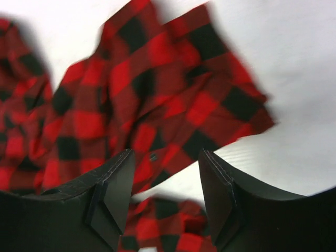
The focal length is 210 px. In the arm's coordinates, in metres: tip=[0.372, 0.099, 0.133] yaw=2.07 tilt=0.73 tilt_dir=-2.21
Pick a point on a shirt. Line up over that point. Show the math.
Shirt: pixel (147, 105)
Where the gripper would land: (199, 124)
Gap right in the image ≈ -0.066 m
Gap up in the image ≈ 0.022 m
Image right, in the arm's axes = (cos(yaw), sin(yaw)) = (cos(2.07), sin(2.07)) = (-0.479, 0.878)
Image up, in the arm's axes = (-sin(yaw), cos(yaw)) = (-0.878, -0.479)
Move = gap right * image right + gap up * image up = -0.066 * (-0.479, 0.878) + 0.022 * (-0.878, -0.479) = (0.012, -0.068) m
Target = tip + move = (0.372, 0.099) + (0.012, -0.068) = (0.384, 0.031) m
Distance to move = sqrt(0.012^2 + (-0.068)^2) = 0.069 m
Lined up already (within 0.02 m)? 0.069 >= 0.02, so no
